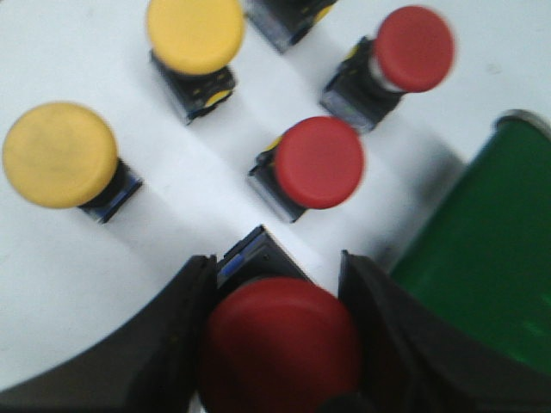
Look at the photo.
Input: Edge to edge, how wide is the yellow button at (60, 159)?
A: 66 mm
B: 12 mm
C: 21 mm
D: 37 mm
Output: D
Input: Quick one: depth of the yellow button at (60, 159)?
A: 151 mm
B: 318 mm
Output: A
